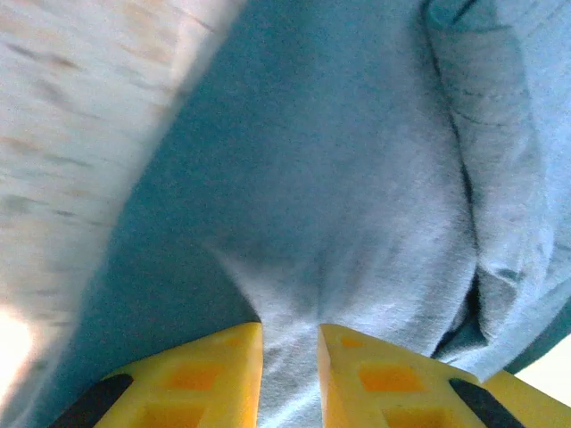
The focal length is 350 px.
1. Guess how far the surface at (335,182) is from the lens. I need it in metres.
It's about 0.086 metres away.
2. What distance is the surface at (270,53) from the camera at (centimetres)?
Close to 6.6 centimetres.
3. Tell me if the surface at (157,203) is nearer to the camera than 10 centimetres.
Yes
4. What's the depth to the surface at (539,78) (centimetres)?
It's roughly 10.0 centimetres from the lens.
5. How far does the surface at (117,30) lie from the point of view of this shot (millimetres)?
Its depth is about 54 millimetres.
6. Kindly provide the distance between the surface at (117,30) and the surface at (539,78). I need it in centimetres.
Close to 11.1 centimetres.
